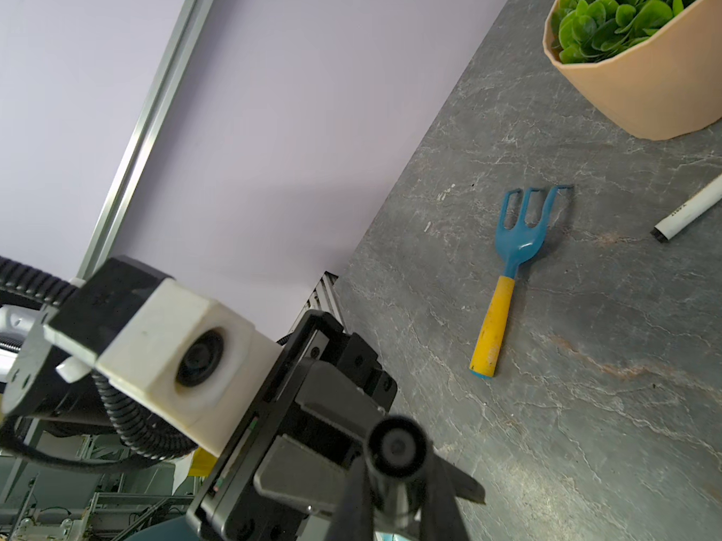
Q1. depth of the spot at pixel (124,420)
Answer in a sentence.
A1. The camera depth at the spot at pixel (124,420) is 0.154 m.

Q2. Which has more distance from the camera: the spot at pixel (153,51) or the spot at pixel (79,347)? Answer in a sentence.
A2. In this photo, of the spot at pixel (79,347) and the spot at pixel (153,51), the more distant one is the spot at pixel (153,51).

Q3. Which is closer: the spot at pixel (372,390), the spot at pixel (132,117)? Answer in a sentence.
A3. Between the spot at pixel (372,390) and the spot at pixel (132,117), the one that comes first in depth is the spot at pixel (372,390).

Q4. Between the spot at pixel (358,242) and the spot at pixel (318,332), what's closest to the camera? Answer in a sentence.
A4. Comparing the spot at pixel (358,242) with the spot at pixel (318,332), the nearer to the camera is the spot at pixel (318,332).

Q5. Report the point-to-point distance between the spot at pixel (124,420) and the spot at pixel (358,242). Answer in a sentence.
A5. The real-world distance between the spot at pixel (124,420) and the spot at pixel (358,242) is approximately 0.636 m.

